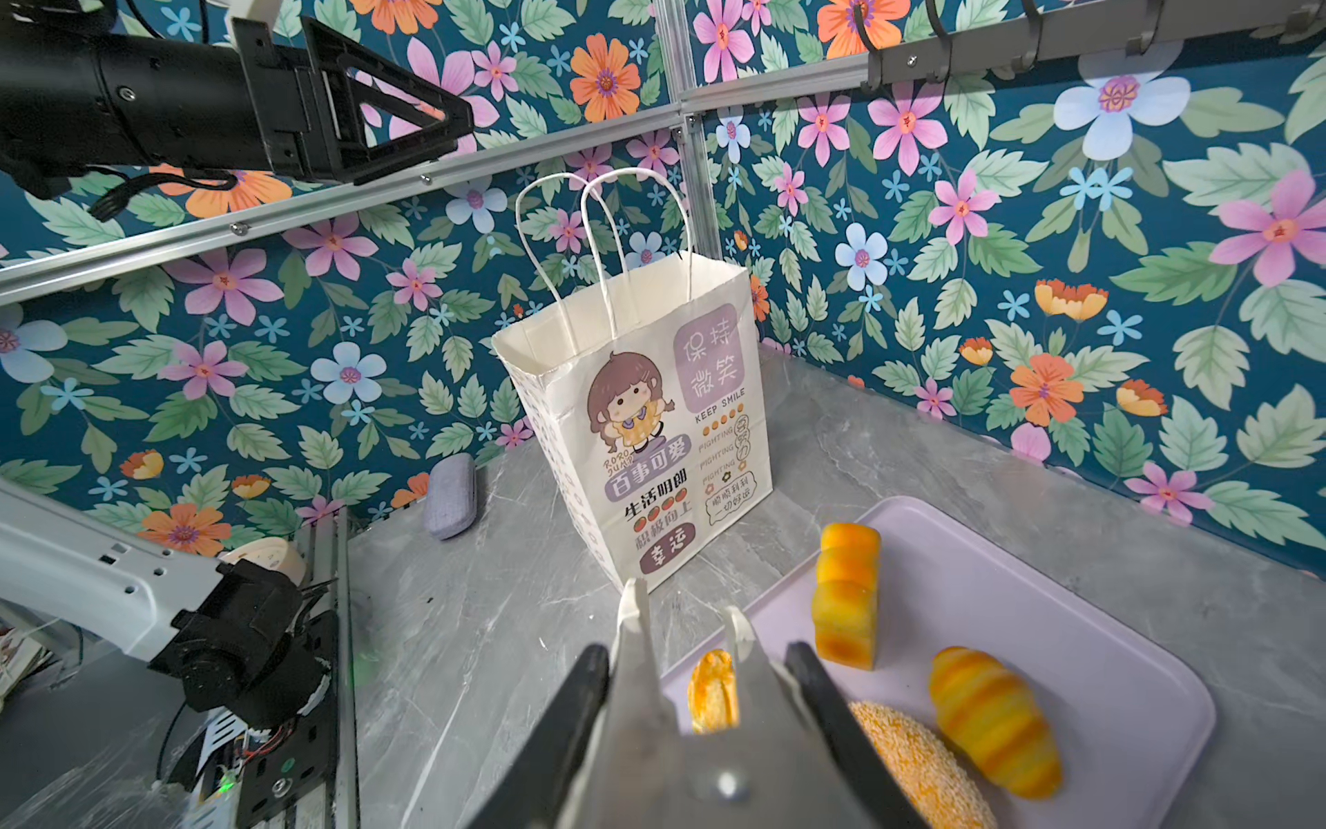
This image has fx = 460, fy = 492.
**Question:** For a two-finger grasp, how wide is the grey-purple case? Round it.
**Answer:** About 8 centimetres

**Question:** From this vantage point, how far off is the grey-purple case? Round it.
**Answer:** About 65 centimetres

